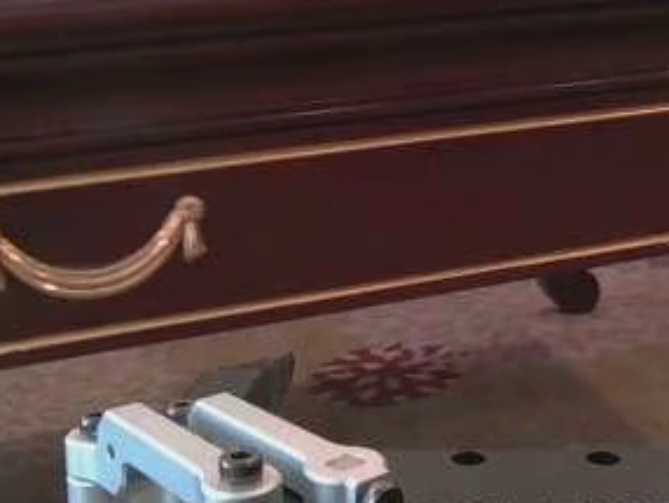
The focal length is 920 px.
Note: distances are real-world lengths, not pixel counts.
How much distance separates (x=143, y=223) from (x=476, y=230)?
0.202 metres

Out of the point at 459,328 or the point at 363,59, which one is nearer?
the point at 363,59

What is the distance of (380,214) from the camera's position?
57.1 centimetres

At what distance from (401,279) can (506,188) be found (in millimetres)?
89

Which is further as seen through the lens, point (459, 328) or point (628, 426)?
point (459, 328)

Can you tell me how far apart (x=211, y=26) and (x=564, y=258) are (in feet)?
0.890

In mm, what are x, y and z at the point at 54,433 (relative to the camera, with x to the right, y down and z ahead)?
(-335, 219, 1201)

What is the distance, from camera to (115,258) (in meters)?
0.551

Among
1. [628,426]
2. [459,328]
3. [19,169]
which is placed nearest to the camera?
[19,169]

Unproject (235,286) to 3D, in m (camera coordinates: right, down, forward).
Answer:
(-0.057, 0.020, 0.568)

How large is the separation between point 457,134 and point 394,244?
0.080m

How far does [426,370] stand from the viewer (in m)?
1.241

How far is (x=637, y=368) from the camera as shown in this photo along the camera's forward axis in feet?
3.793

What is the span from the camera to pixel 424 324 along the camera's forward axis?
4.616 feet

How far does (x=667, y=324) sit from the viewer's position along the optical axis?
128.0 cm

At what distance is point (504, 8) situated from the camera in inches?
20.38

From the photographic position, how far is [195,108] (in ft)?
1.729

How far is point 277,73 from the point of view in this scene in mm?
527

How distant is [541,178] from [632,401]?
58.1 centimetres

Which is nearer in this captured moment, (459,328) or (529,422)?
(529,422)

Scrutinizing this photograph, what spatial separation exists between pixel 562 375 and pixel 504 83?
0.690m

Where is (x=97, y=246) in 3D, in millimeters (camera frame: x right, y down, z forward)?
(-133, -4, 547)

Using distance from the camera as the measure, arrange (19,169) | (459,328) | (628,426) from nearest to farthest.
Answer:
(19,169), (628,426), (459,328)
